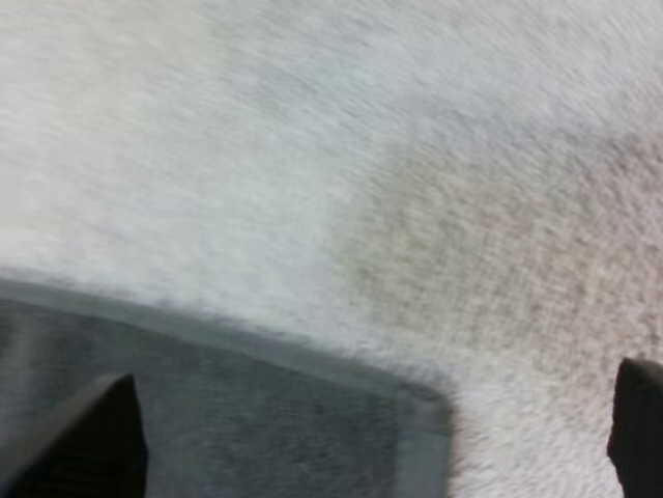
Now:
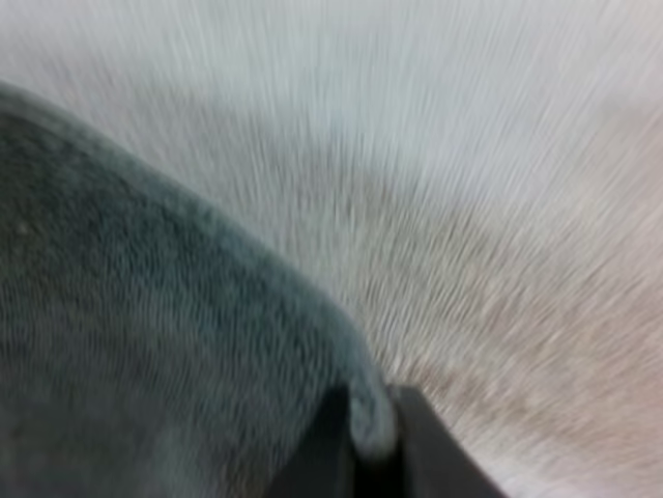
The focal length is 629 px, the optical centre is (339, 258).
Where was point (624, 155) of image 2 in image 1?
out of view
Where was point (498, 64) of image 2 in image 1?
out of view
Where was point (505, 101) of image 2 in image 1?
out of view
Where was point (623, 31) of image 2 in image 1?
out of view
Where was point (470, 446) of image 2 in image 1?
out of view
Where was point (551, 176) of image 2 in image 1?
out of view
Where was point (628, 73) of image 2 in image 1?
out of view
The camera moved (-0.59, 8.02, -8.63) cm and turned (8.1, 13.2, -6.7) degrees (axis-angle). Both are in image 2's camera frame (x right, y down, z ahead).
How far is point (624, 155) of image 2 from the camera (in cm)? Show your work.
Same point in image 1: out of view, so can't triangulate
Depth by eye ≈ 23.4 cm
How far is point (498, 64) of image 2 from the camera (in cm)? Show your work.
Same point in image 1: out of view, so can't triangulate
Depth by eye ≈ 24.0 cm
